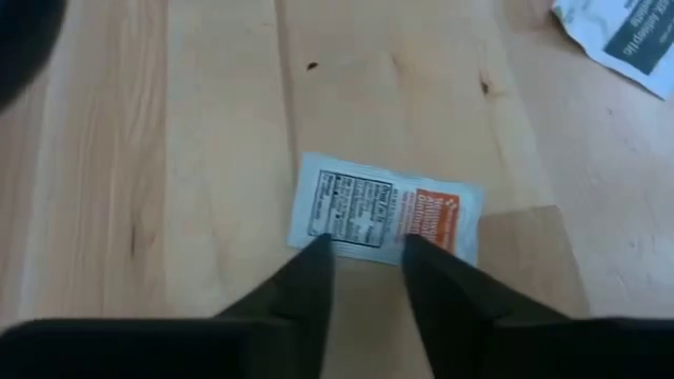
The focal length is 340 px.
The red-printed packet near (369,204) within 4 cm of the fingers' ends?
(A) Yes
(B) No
(A) Yes
